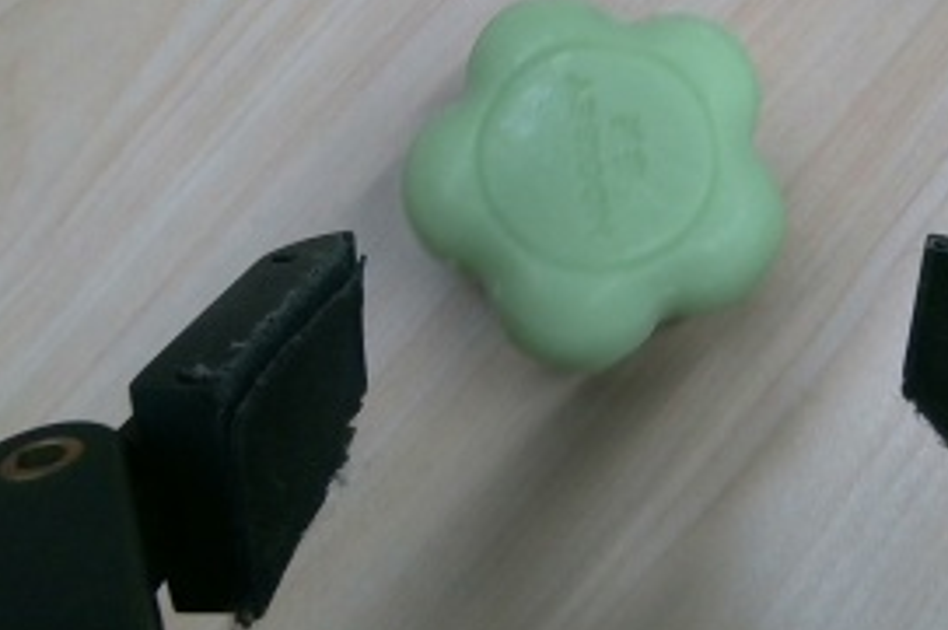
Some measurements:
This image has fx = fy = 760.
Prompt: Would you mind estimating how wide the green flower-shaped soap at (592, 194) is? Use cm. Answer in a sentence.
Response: In reality, the green flower-shaped soap at (592, 194) is 6.1cm wide.

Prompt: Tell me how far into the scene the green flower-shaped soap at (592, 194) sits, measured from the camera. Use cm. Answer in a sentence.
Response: Measured from the camera, the green flower-shaped soap at (592, 194) is 12.0cm away.

